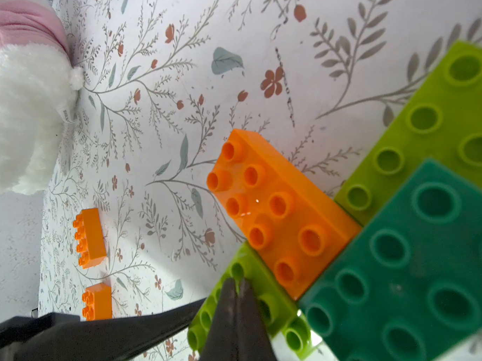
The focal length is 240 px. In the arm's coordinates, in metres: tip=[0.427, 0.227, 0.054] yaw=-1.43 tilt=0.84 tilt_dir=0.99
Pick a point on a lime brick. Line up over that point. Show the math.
Lime brick: at (446, 126)
Spot straight below the gripper: (293, 261)
Gap right in the image ≈ 0.065 m
Gap up in the image ≈ 0.057 m
Image right, in the arm's axes = (cos(yaw), sin(yaw)) = (cos(-1.43), sin(-1.43)) = (0.140, -0.990)
Image up, in the arm's axes = (-sin(yaw), cos(yaw)) = (0.990, 0.140)
Move = gap right × image right + gap up × image up = 0.065 × (0.140, -0.990) + 0.057 × (0.990, 0.140) = (0.066, -0.056) m
Target = tip + move = (0.427, 0.227) + (0.066, -0.056) = (0.493, 0.171) m
Length of the move = √(0.066² + (-0.056)²) = 0.087 m
Lined up before moving (within 0.02 m)? 0.087 ≥ 0.02, so no
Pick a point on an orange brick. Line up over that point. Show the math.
Orange brick: at (87, 221)
Spot straight below the gripper: (293, 261)
Gap right in the image ≈ -0.288 m
Gap up in the image ≈ -0.016 m (measured parallel to the ground, though from here the point appears above the landing spot)
Image right, in the arm's axes = (cos(yaw), sin(yaw)) = (cos(-1.43), sin(-1.43)) = (0.140, -0.990)
Image up, in the arm's axes = (-sin(yaw), cos(yaw)) = (0.990, 0.140)
Move = gap right × image right + gap up × image up = -0.288 × (0.140, -0.990) + (-0.016) × (0.990, 0.140) = (-0.056, 0.283) m
Target = tip + move = (0.427, 0.227) + (-0.056, 0.283) = (0.371, 0.510) m
Length of the move = √((-0.056)² + 0.283²) = 0.288 m
Lined up before moving (within 0.02 m)? 0.288 ≥ 0.02, so no
